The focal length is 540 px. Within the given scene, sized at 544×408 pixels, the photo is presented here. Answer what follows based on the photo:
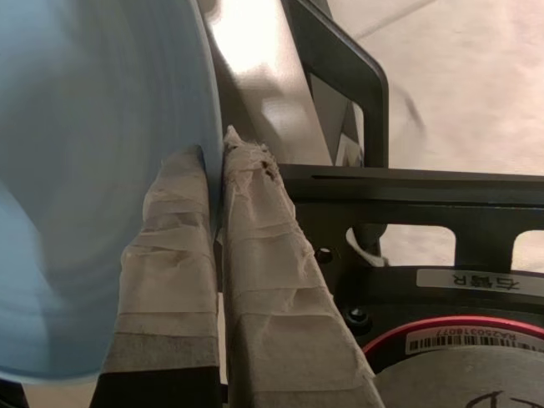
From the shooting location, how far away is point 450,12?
0.58 metres

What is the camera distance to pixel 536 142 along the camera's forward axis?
629mm

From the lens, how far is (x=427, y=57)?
0.61 m

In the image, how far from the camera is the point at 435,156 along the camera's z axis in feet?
2.16

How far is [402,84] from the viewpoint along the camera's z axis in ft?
2.06

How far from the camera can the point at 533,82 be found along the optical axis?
60.0 cm

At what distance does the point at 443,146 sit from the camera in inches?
25.65

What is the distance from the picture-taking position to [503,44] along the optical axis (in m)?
0.59

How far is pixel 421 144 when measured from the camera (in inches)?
25.79
